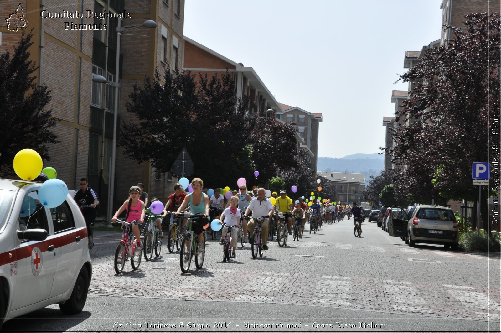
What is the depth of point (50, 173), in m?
10.891
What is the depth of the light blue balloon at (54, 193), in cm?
661.7
